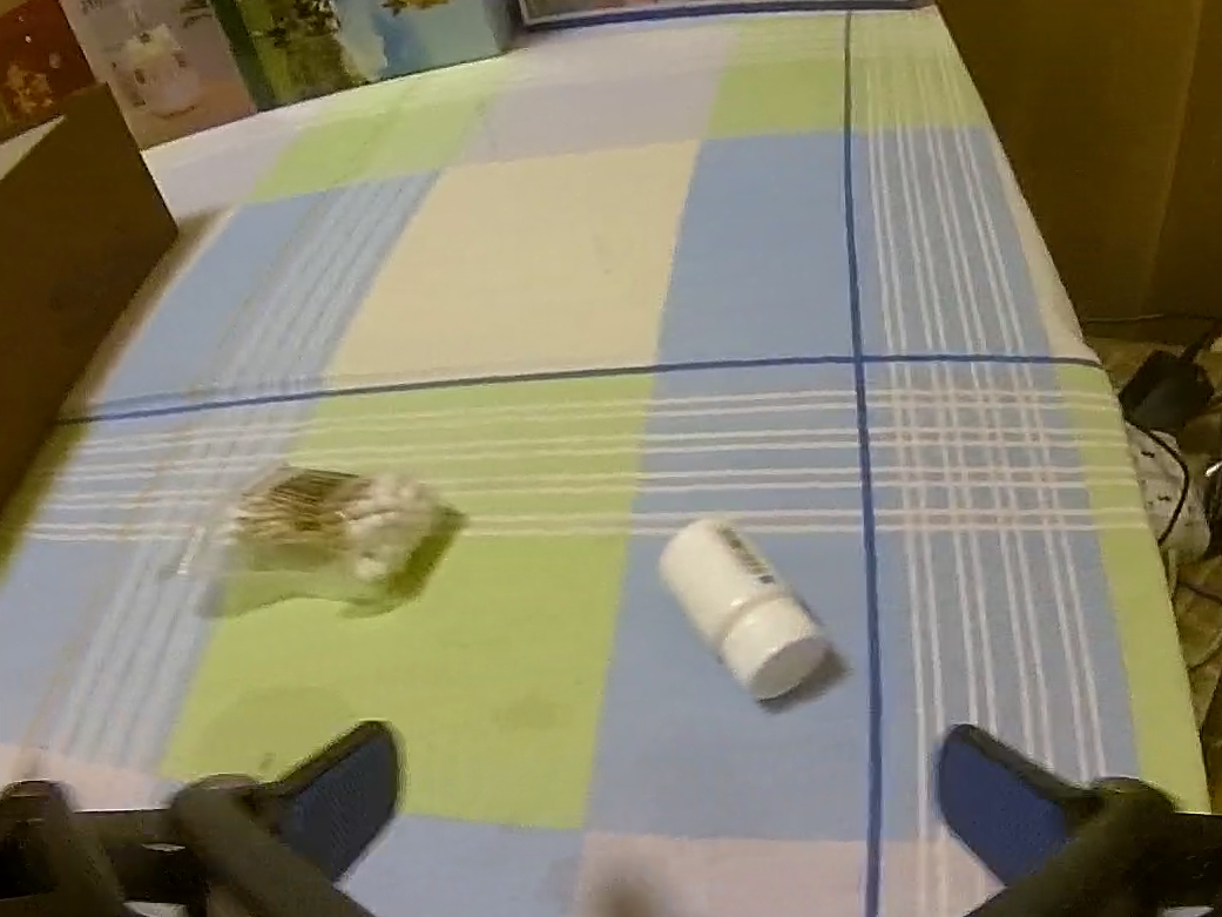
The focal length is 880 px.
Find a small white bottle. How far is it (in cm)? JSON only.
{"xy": [730, 592], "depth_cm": 22.7}
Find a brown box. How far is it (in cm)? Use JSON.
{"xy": [20, 221], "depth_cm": 33.6}
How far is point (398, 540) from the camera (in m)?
0.269
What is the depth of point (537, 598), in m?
0.267
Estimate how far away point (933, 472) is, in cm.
27.3
